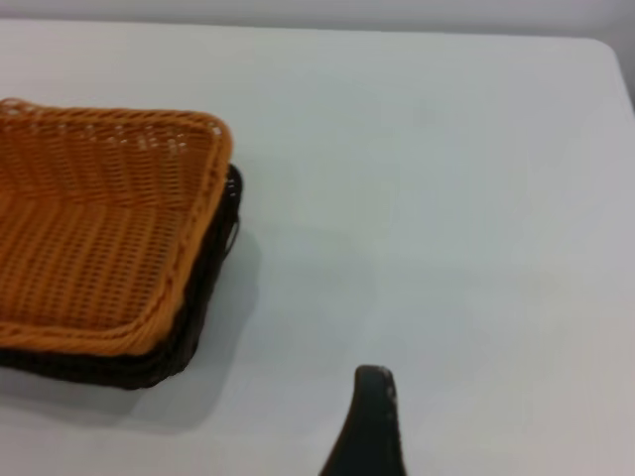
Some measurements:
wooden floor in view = No.
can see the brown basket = Yes.
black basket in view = Yes.
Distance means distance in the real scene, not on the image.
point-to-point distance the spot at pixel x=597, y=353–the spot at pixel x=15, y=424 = 47.8 cm.
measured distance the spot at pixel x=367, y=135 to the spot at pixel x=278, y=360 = 27.6 cm.
